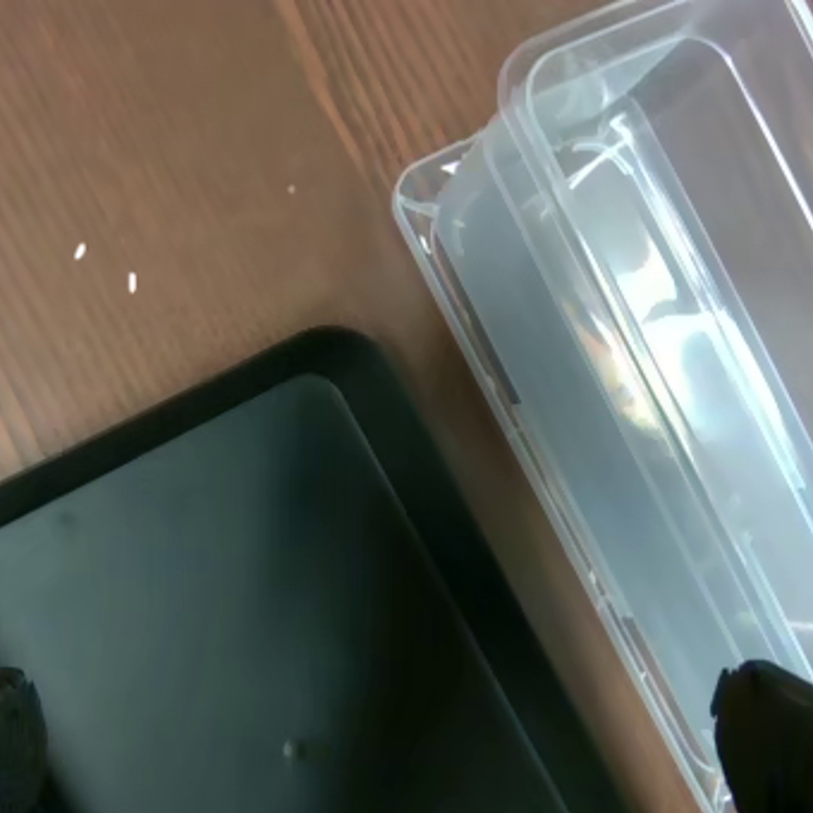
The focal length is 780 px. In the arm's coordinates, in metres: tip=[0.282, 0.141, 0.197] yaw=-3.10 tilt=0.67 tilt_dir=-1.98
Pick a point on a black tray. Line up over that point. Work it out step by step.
Black tray: pixel (252, 601)
Where the gripper would land: (188, 592)
Offset right in the picture ≈ 0.024 m
Offset up in the picture ≈ -0.003 m
Picture right, in the arm's axes = (cos(yaw), sin(yaw)) = (cos(-3.10), sin(-3.10)) = (-0.999, -0.042)
Picture up, in the arm's axes = (-sin(yaw), cos(yaw)) = (0.042, -0.999)
Move = offset right * picture right + offset up * picture up = 0.024 * (-0.999, -0.042) + (-0.003) * (0.042, -0.999) = (-0.024, 0.002) m
Target = tip + move = (0.282, 0.141) + (-0.024, 0.002) = (0.258, 0.143) m
Length of the move = sqrt((-0.024)^2 + 0.002^2) = 0.024 m
Lined up before the move (within 0.02 m)? 0.024 >= 0.02, so no
